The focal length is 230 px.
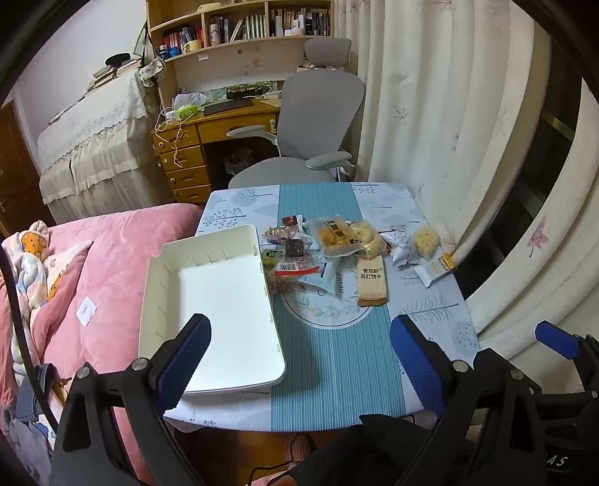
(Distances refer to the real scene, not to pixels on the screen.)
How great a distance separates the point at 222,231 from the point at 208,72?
1.66m

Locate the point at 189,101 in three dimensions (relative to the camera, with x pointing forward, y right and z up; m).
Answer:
(1.252, -0.776, 1.089)

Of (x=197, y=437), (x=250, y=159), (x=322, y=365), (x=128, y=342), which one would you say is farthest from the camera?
(x=250, y=159)

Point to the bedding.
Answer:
(112, 261)

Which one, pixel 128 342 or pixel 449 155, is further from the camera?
pixel 128 342

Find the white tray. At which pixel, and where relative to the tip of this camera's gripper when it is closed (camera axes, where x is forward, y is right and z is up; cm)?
(221, 299), offset (33.2, -16.3, -6.2)

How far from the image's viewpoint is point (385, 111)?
577 mm

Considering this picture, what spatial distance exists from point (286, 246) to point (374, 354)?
271mm

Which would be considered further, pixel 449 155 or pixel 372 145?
pixel 372 145

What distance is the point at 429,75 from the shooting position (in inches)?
16.07

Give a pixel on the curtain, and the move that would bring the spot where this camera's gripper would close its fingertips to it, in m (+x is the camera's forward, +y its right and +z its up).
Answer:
(430, 93), offset (0.315, 0.362, 0.475)

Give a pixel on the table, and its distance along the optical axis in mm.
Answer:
(337, 359), 380 mm

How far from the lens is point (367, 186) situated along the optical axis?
0.71 m

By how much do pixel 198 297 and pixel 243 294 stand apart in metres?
0.10

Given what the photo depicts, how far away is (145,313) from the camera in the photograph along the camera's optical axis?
1.164 ft

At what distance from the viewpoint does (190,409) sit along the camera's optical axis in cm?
31.3

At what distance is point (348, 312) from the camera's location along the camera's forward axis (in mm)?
439

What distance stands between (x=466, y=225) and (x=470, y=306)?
0.614 ft

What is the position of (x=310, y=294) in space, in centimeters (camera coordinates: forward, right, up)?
(46.9, 2.3, -8.3)

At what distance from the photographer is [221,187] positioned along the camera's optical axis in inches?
65.31

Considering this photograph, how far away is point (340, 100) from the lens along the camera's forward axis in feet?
2.77

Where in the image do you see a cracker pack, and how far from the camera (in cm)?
(371, 279), 47.3 cm
